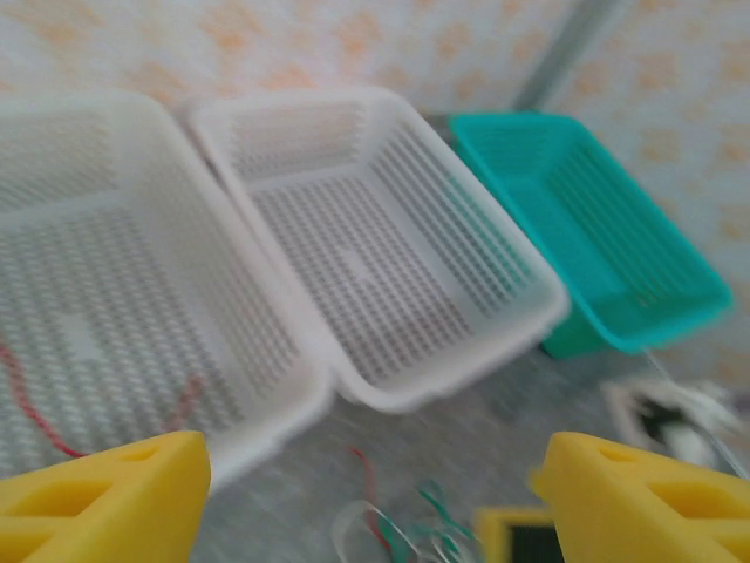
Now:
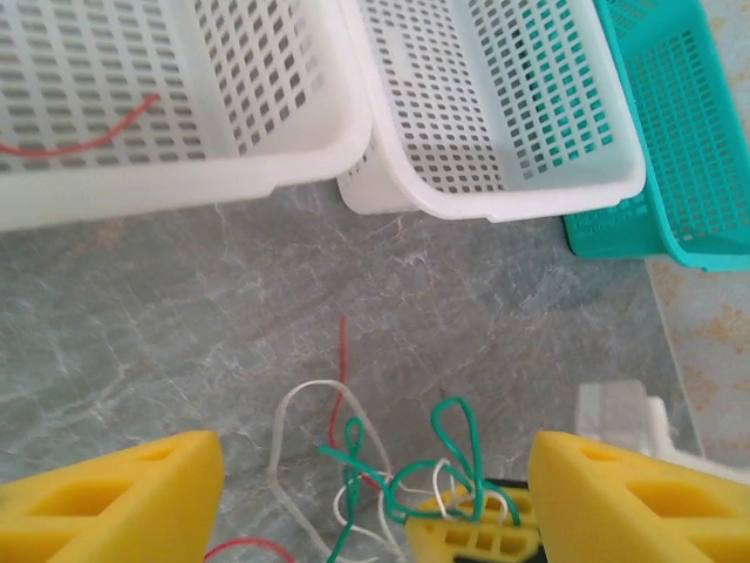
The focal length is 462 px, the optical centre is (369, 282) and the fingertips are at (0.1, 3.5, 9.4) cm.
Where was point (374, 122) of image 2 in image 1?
[331, 364]
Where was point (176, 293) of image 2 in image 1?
[240, 515]
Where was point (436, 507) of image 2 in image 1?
out of view
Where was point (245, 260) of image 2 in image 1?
[282, 470]
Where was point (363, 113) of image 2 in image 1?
[323, 362]
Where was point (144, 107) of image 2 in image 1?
[195, 389]
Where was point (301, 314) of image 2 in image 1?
[333, 495]
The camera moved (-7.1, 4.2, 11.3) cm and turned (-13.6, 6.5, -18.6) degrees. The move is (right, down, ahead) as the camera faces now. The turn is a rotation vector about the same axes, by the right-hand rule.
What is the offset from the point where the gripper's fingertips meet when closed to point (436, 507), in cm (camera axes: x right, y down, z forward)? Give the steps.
In image 1: out of view, so can't triangulate
Estimated depth ~ 22.3 cm
Right of the camera = (x - centre x) * depth / focal length = (436 - 369) * 22.3 / 462 = 3.2 cm
Down from the camera = (y - centre y) * depth / focal length = (507 - 282) * 22.3 / 462 = 10.9 cm
From the fingertips = (right, down, depth) - fingertips = (3.2, 10.9, 22.3) - (0.1, 3.5, 9.4) = (3.1, 7.4, 12.9) cm
Between the fingers? no
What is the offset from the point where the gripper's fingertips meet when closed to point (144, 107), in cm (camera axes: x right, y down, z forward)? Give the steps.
In image 1: (195, 389)
Lens distortion: small
With the camera's turn undone = (195, 389) rotated by (13.6, -6.5, 18.6) degrees = (127, 210)
Parallax in y = 210 - 107 = 103 px
Pixels from centre = 210 - 282 = -72 px
Depth = (focal length * move down - pixels from centre * move ahead) / parallax = (462 * 4.2 - (-72) * 11.3) / 103 = (1940.4 - (-813.6)) / 103 = 2754 / 103 = 26.7 cm
Right of the camera = (x - centre x) * depth / focal length = (144 - 369) * 26.7 / 462 = -13.0 cm
Down from the camera = (y - centre y) * depth / focal length = (107 - 282) * 26.7 / 462 = -10.1 cm
From the fingertips = (right, down, depth) - fingertips = (-13.0, -10.1, 26.7) - (0.1, 3.5, 9.4) = (-13.1, -13.6, 17.3) cm
Between the fingers? no
